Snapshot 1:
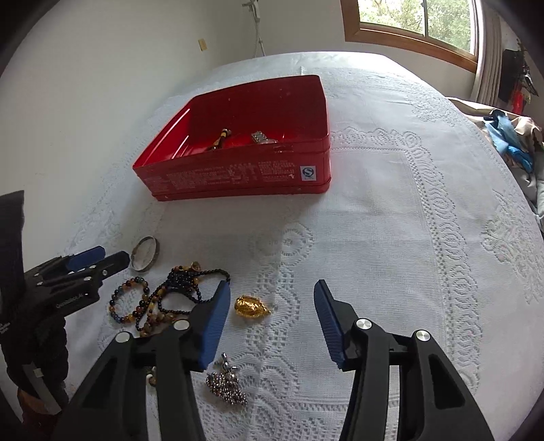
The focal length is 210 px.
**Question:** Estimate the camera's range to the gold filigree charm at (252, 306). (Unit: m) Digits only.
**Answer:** 0.163

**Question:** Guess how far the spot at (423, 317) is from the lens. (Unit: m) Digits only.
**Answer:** 0.126

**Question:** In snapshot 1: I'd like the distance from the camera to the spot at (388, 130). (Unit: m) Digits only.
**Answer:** 0.261

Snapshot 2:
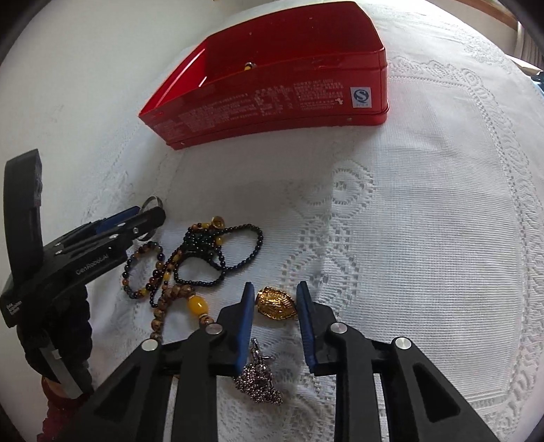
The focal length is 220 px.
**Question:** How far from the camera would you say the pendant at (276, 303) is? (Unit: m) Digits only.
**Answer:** 0.119

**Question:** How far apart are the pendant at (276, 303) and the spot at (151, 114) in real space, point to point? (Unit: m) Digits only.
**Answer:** 0.213

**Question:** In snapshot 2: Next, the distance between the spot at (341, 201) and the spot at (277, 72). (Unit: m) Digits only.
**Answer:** 0.101

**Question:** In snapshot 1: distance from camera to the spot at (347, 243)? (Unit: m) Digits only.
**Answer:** 0.179

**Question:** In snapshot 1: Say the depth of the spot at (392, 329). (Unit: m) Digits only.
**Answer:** 0.130

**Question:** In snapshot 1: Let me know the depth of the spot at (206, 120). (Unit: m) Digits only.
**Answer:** 0.358

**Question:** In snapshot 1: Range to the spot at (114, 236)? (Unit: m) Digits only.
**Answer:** 0.260

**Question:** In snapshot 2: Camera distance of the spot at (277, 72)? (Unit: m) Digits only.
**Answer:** 0.125

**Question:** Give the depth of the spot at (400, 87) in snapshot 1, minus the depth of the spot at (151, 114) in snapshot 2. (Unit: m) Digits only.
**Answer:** 0.188

